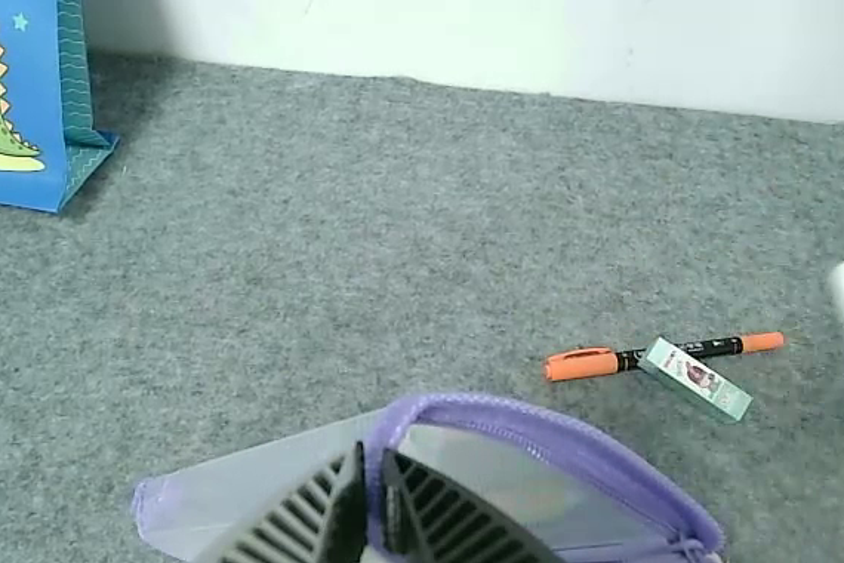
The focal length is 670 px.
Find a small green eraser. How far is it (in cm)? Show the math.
Location: (664, 362)
Opposite edges: (646, 349), (745, 411)
Apparent span = √((745 − 646)² + (411 − 349)²) = 117 px
Actual span ≈ 5.7 cm
Distance = focal length × actual span / apparent span = 670 × 5.7 / 117 = 32.6 cm
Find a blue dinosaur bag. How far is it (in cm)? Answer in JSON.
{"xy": [25, 147], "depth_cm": 32.5}
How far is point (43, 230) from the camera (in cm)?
32.8
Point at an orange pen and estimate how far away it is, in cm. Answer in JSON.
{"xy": [585, 362], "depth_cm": 31.9}
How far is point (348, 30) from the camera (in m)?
0.363
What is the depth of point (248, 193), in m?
0.341
